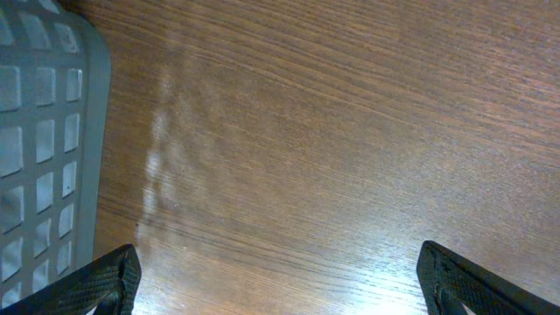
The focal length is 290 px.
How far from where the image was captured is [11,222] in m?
0.172

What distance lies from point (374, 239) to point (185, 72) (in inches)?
8.41

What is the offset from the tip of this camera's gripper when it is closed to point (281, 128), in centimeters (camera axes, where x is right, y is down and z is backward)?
(0.0, -5.9, -13.7)

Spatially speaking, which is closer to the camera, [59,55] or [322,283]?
[59,55]

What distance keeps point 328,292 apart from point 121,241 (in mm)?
212

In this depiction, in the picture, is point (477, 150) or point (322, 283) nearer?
point (477, 150)

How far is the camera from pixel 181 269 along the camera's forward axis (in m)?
0.284

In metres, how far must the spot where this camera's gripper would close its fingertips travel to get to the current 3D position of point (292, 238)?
0.167

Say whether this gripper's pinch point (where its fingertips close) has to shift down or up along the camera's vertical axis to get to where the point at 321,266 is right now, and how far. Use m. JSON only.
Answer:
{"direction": "down", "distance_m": 0.066}

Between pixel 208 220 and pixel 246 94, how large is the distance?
0.122 metres

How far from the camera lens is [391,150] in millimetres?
225

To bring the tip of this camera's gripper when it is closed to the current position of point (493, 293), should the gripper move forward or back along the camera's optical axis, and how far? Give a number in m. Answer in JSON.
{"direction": "back", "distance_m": 0.030}

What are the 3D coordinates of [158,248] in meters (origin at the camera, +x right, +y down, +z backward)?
(-0.123, 0.090, -0.281)

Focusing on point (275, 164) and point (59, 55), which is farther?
point (275, 164)

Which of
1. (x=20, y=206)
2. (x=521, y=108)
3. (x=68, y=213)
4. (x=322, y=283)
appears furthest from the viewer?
(x=322, y=283)

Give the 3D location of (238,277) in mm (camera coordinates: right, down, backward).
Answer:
(-43, 117, -278)

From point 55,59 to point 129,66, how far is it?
65 mm

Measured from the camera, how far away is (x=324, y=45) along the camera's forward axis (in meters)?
0.211

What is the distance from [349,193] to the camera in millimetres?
239

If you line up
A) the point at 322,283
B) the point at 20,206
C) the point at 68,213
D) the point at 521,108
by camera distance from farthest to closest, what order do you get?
1. the point at 322,283
2. the point at 68,213
3. the point at 521,108
4. the point at 20,206

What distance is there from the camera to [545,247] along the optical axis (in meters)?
0.229

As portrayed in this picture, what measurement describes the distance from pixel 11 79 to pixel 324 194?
0.214m

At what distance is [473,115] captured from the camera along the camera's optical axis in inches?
8.27

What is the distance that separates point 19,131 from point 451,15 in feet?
0.928

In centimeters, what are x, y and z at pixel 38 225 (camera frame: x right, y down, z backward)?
(-16.9, 4.6, -19.4)

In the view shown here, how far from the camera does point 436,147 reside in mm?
220

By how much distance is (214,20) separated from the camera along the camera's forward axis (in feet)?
0.711
